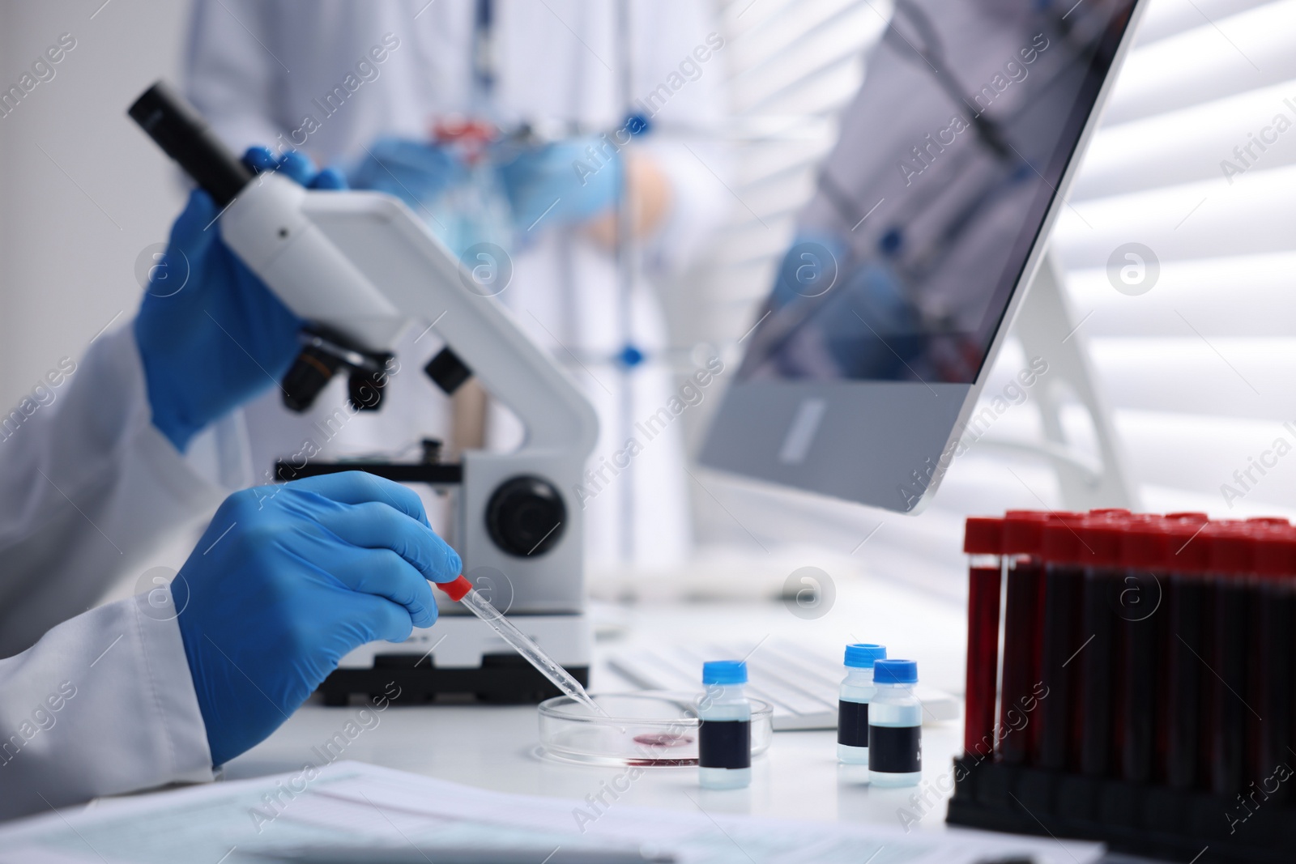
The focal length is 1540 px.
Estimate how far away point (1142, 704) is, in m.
0.496
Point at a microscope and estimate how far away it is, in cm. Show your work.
Position in the image: (356, 336)
Endpoints: (159, 82), (585, 683)
Size in pixels = √((585 − 159)² + (683 − 82)²) = 737 px
Actual size ≈ 34.5 cm
Depth = focal length × actual size ÷ size in pixels = 1540 × 34.5 ÷ 737 = 72.1 cm
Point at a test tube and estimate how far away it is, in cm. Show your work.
Position in the image: (1183, 649)
Endpoints: (1183, 789), (1186, 514)
Size in pixels = √((1186 − 1183)² + (789 − 514)²) = 275 px
Actual size ≈ 8.8 cm
Depth = focal length × actual size ÷ size in pixels = 1540 × 8.8 ÷ 275 = 49.3 cm
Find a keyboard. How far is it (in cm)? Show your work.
Position in the image: (766, 680)
Endpoints: (608, 657), (958, 708)
Size in pixels = √((958 − 608)² + (708 − 657)²) = 354 px
Actual size ≈ 16.5 cm
Depth = focal length × actual size ÷ size in pixels = 1540 × 16.5 ÷ 354 = 71.8 cm
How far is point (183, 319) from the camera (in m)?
0.872
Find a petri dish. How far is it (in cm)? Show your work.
Position in the image: (635, 729)
Endpoints: (542, 729), (773, 727)
Size in pixels = √((773 − 542)² + (729 − 727)²) = 231 px
Actual size ≈ 9.1 cm
Depth = focal length × actual size ÷ size in pixels = 1540 × 9.1 ÷ 231 = 60.7 cm
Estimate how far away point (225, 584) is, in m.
0.592
